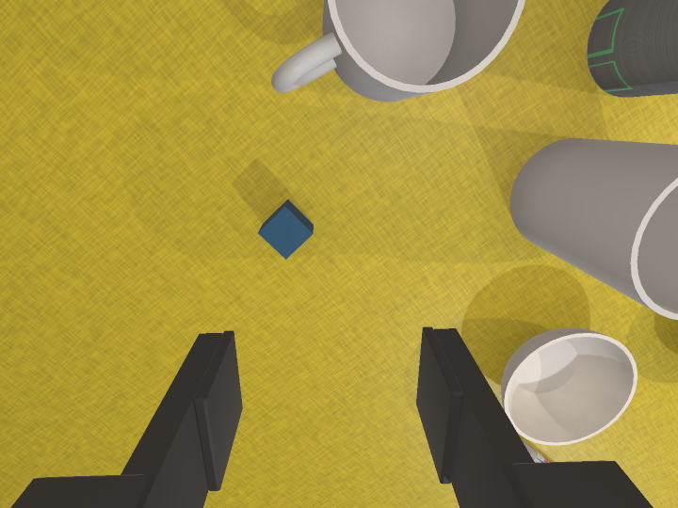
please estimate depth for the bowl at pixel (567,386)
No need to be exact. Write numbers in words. Thirty-three centimetres.
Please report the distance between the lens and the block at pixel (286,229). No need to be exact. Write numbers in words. Twenty-five centimetres.
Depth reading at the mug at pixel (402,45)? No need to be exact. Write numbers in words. Twenty-four centimetres.
